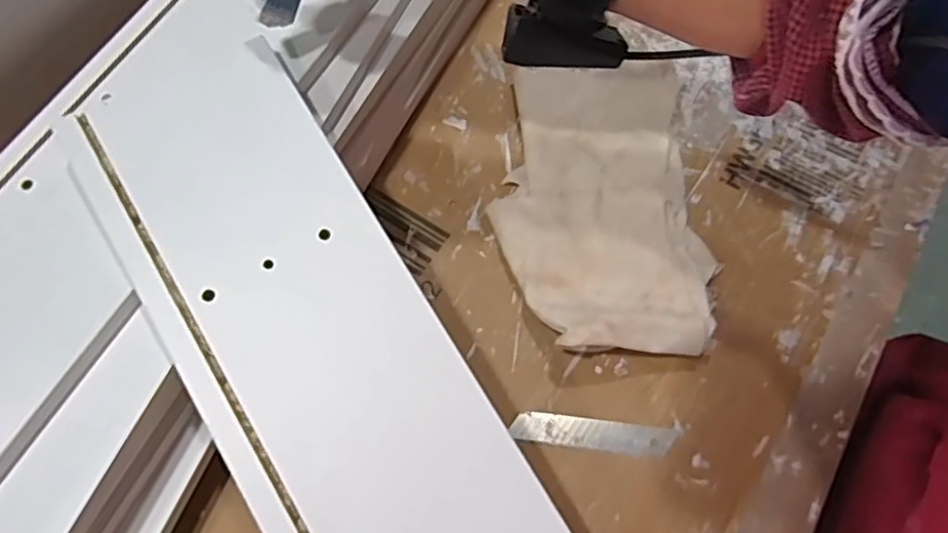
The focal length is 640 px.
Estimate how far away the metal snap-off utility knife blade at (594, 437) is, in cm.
39.0
